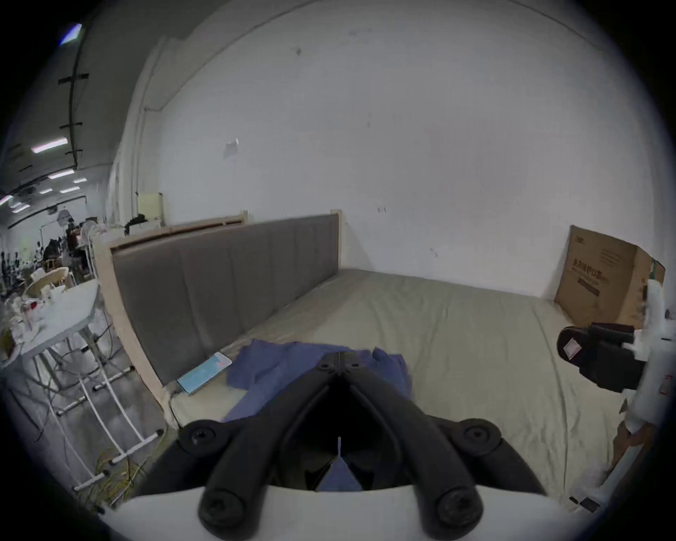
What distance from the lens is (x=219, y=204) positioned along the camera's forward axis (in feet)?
5.500

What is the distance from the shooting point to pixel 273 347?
528mm

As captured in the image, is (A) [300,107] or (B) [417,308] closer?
(B) [417,308]

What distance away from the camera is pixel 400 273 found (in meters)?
1.199

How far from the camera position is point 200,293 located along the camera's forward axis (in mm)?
440

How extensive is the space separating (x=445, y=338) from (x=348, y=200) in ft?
3.097

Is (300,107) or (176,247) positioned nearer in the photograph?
(176,247)

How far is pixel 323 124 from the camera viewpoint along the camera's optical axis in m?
1.083

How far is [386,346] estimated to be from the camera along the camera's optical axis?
567 mm

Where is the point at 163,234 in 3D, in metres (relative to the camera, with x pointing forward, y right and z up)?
(0.869, -1.028, 0.216)

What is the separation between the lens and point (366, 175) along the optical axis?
1095mm

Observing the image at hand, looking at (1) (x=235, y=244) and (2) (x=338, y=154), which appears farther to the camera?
(2) (x=338, y=154)

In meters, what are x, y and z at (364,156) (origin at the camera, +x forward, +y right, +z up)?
(1.063, 0.157, 0.682)

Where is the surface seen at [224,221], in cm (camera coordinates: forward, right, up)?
(131.6, -85.5, 37.8)

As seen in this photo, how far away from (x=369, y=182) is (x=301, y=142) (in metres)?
0.570

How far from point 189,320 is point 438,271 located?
3.910 ft

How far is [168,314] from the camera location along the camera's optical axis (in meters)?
0.351

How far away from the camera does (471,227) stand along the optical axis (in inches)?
36.91

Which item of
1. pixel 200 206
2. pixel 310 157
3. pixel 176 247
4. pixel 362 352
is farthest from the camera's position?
pixel 200 206

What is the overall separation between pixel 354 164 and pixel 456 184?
23.84 inches

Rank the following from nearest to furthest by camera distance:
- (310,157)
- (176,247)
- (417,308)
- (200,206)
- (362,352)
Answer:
1. (176,247)
2. (362,352)
3. (417,308)
4. (310,157)
5. (200,206)

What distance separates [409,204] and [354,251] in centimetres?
45.6

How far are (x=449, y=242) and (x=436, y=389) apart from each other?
865 mm
